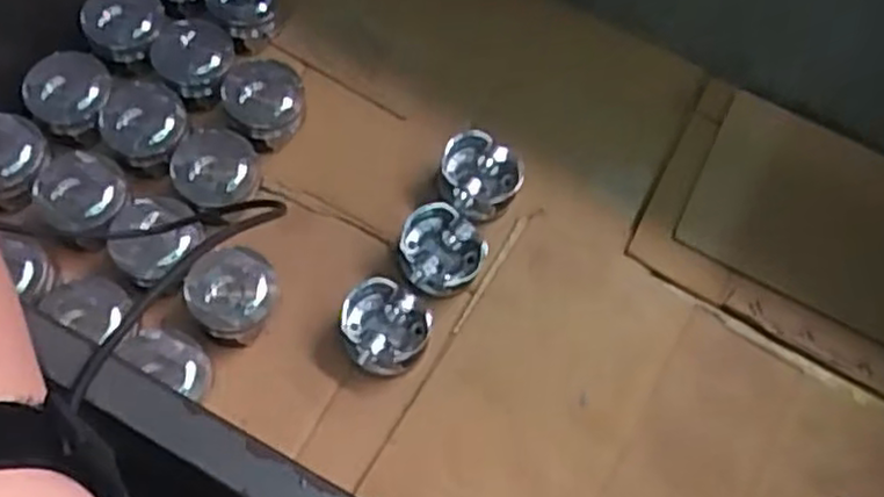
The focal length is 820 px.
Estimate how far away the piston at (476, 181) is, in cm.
85.5
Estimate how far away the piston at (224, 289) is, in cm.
78.4
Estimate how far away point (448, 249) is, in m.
0.794
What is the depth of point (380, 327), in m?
0.756
